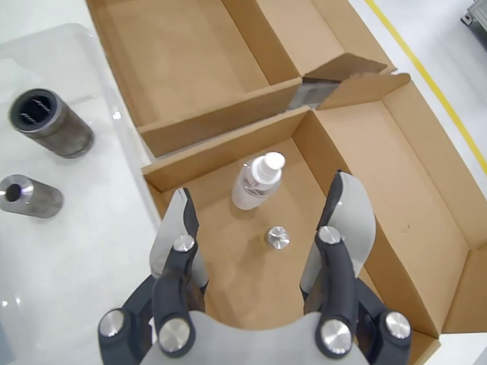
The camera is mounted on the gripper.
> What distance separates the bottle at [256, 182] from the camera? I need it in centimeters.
around 18.5 cm
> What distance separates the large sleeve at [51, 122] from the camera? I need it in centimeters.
around 19.9 cm
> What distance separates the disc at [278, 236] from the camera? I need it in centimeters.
around 24.0 cm
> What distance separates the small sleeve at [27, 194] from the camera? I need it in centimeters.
around 19.7 cm
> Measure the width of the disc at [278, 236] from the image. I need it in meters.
around 0.027 m
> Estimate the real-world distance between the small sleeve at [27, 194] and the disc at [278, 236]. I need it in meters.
around 0.255 m
